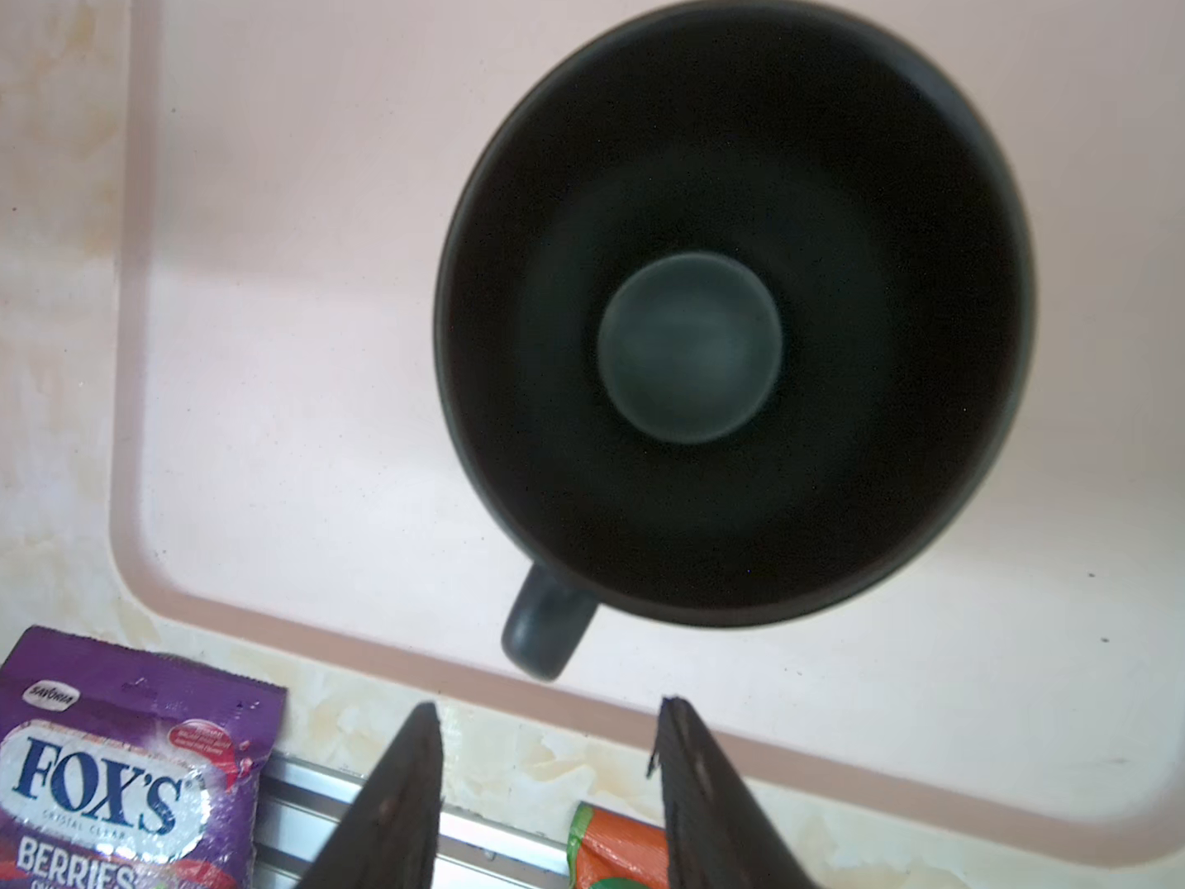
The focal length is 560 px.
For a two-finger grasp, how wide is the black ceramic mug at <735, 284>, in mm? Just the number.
88
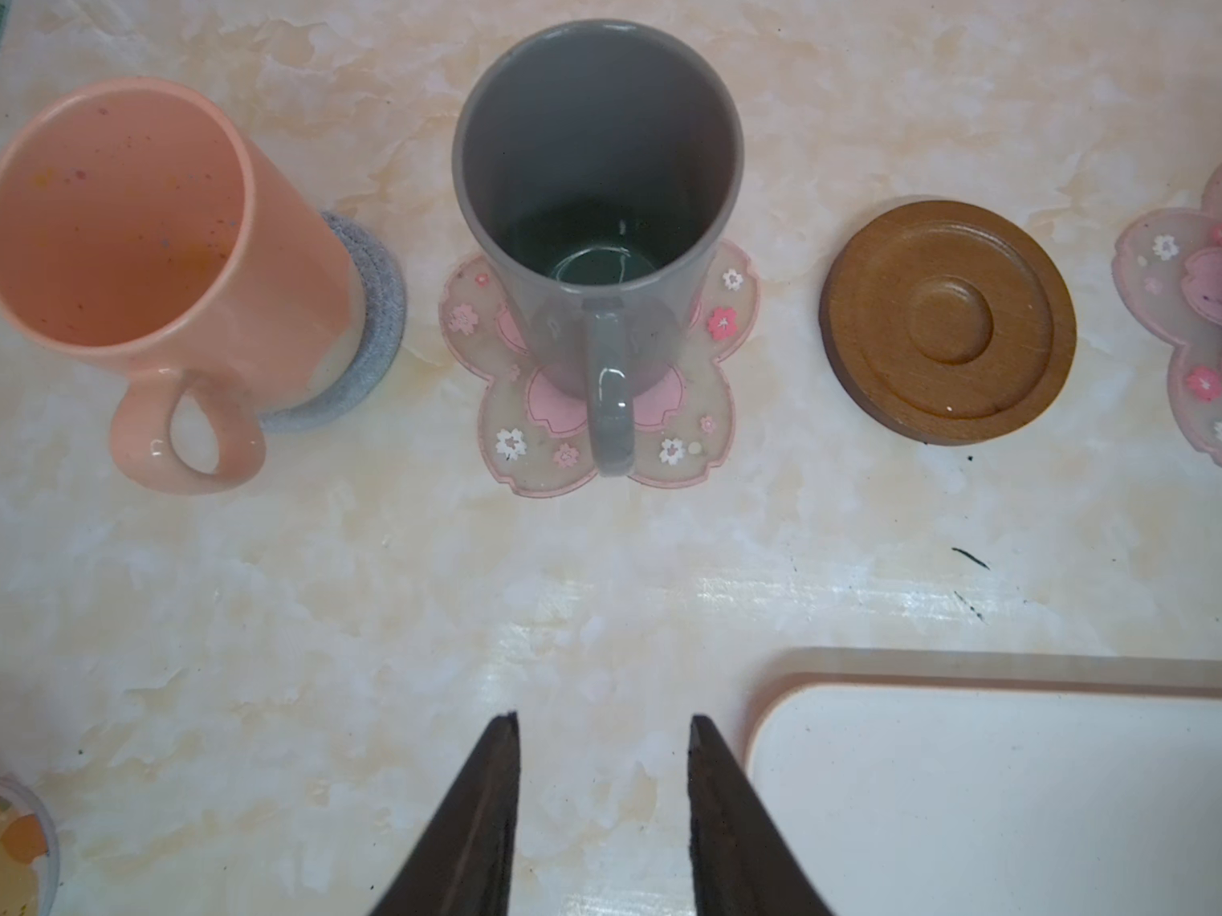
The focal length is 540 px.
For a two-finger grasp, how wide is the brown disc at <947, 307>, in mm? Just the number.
111
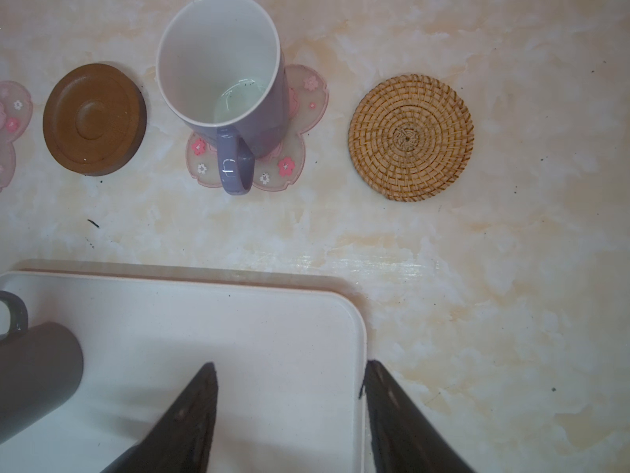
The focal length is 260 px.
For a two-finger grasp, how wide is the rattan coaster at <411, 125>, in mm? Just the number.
108
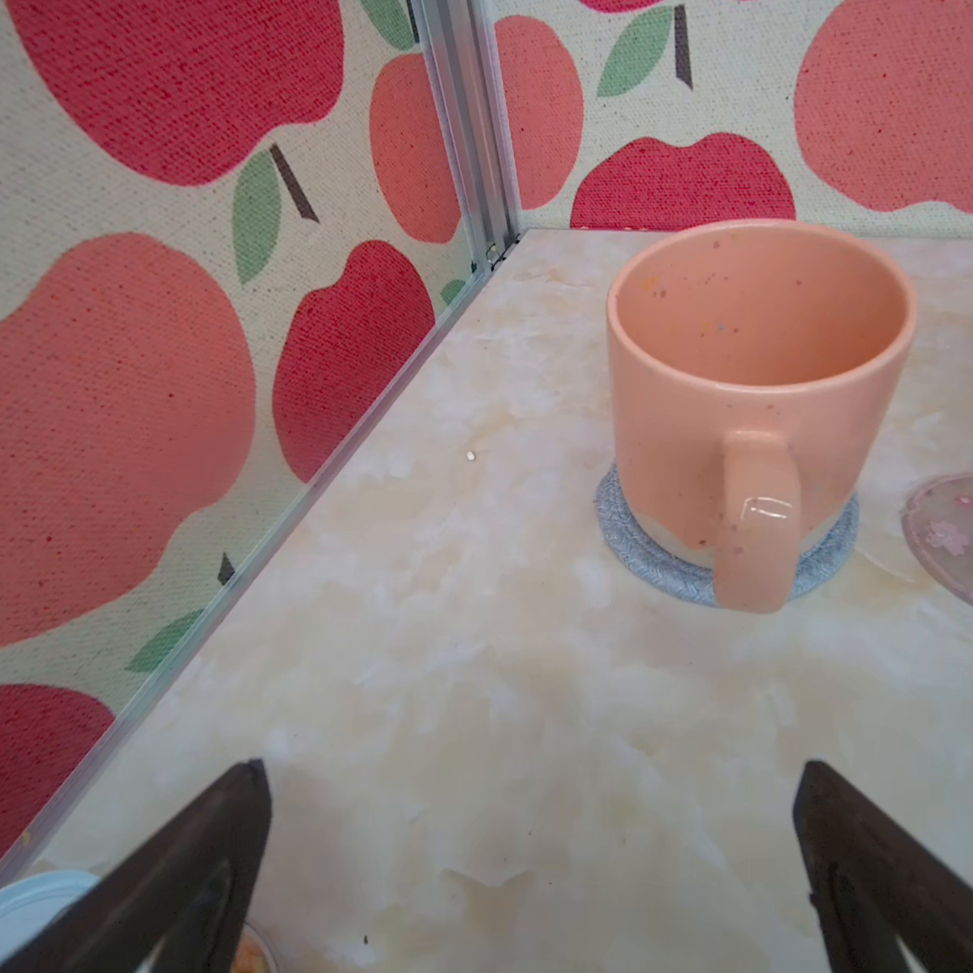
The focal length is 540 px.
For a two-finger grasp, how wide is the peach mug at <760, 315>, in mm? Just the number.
82
